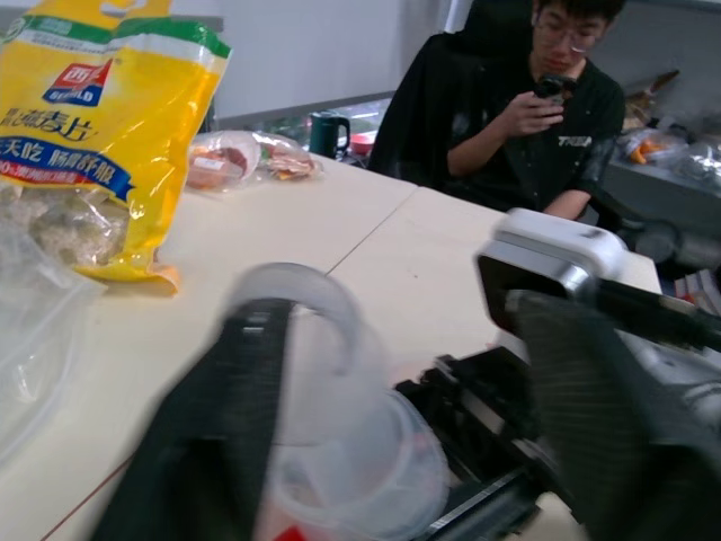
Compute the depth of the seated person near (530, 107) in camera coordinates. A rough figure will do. 0.97 meters
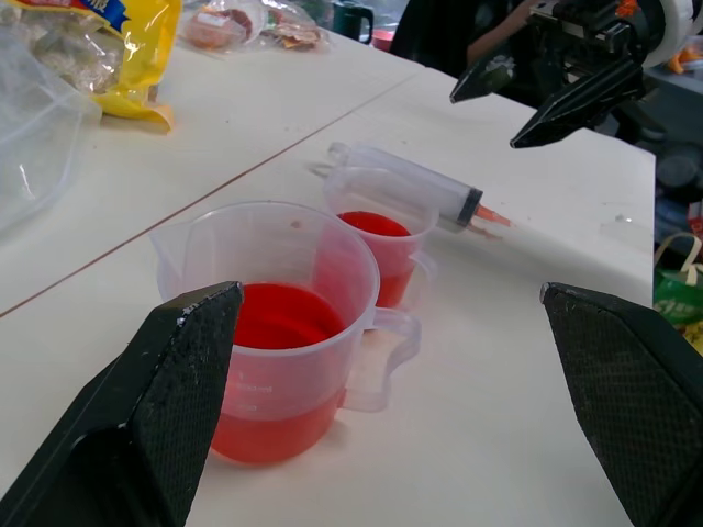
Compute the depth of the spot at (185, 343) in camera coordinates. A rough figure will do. 0.07 meters
